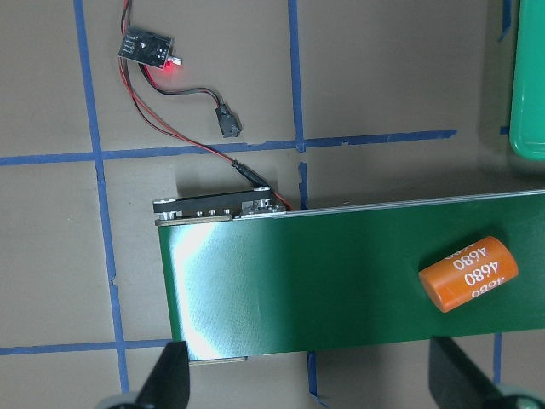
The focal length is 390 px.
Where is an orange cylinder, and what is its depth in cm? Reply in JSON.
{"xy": [472, 272], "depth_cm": 40.4}
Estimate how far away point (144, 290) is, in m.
0.494
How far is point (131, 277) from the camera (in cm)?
49.1
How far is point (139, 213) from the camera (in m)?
0.480
